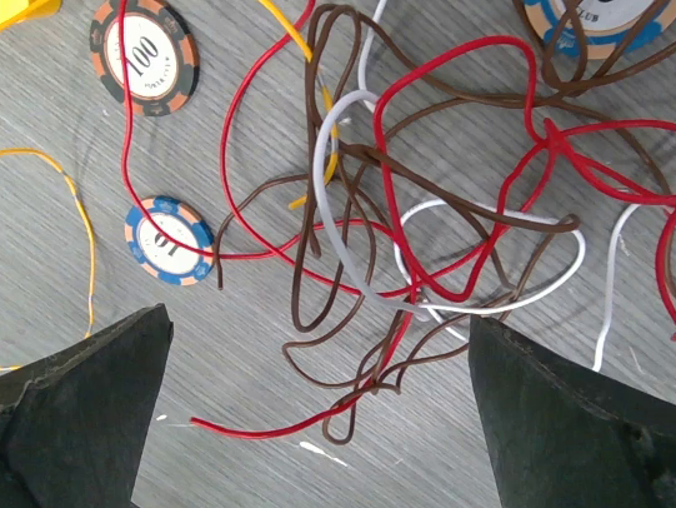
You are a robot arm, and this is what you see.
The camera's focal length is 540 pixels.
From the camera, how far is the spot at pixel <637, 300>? 18.0 centimeters
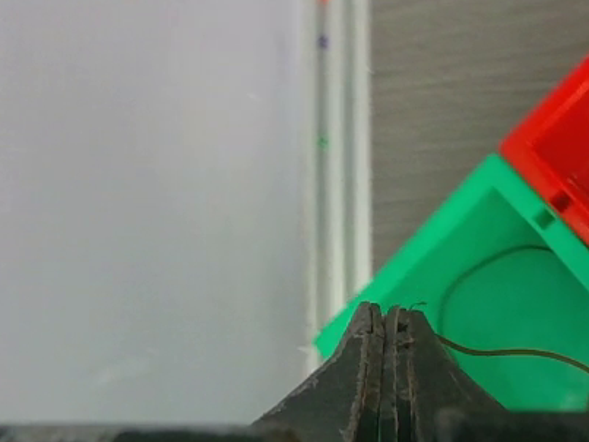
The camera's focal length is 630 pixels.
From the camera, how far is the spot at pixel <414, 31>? 36.1 centimeters
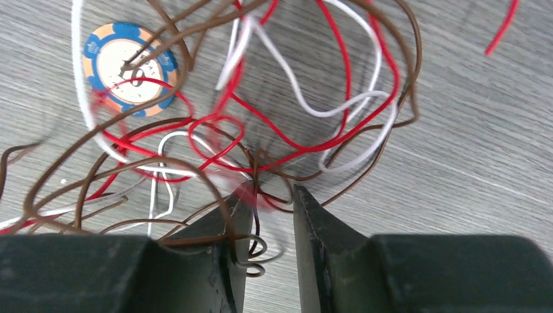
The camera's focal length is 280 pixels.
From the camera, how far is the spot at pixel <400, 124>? 13.4 centimeters
